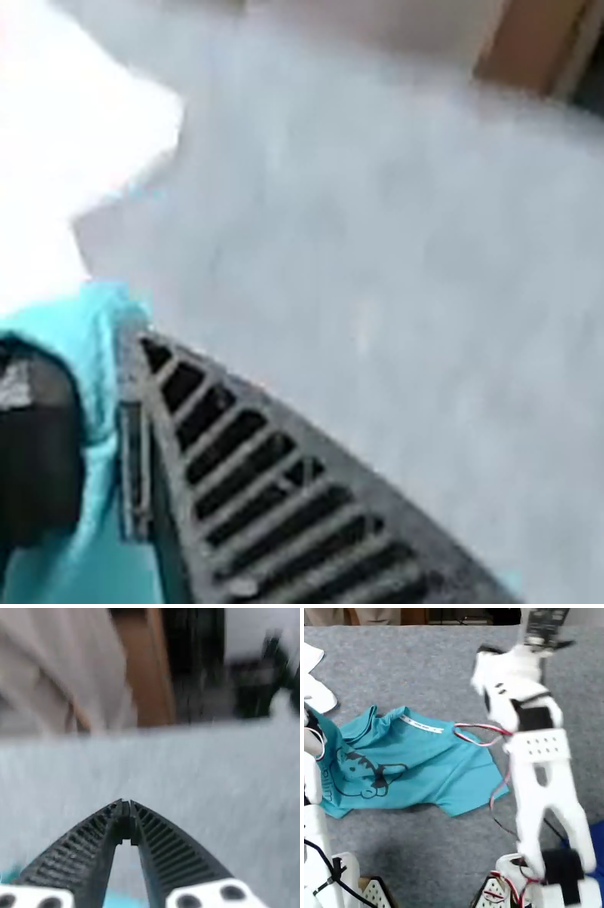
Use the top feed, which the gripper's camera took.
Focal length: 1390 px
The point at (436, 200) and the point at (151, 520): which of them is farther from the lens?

point at (436, 200)

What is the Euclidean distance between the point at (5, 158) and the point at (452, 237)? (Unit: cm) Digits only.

12.4

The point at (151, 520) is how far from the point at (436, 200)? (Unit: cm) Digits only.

27.9

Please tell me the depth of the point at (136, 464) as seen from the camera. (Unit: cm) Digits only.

12.4

